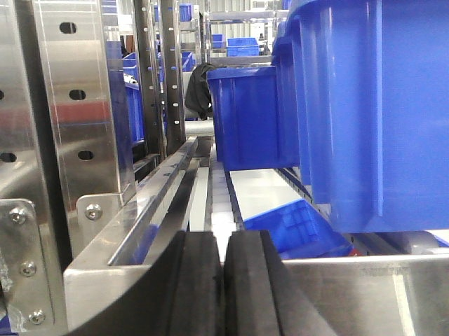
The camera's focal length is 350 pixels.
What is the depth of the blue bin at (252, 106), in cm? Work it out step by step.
Actual size ≈ 17.1 cm
Opposite edges: (249, 68), (259, 168)
Size in the image = sqrt((259 - 249)^2 + (168 - 68)^2) = 100 px
Depth = focal length * actual size / size in the image = 350 * 17.1 / 100 = 59.9 cm
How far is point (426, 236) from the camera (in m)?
0.261
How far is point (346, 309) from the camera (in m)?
0.211
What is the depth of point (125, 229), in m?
0.260
